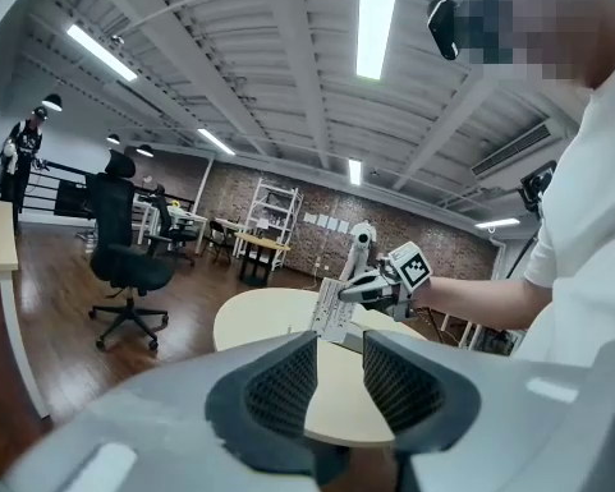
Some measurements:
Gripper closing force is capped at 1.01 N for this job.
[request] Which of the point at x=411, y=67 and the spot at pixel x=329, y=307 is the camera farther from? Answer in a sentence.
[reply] The point at x=411, y=67 is more distant.
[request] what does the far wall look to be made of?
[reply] brick
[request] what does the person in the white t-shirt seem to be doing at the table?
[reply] handling a light grey slotted object
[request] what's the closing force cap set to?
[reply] The closing force cap is 1.01 N.
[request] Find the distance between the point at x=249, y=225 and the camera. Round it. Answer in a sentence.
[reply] The camera is 16 ft from the point at x=249, y=225.
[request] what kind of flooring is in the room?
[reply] shiny brown wood-look floor
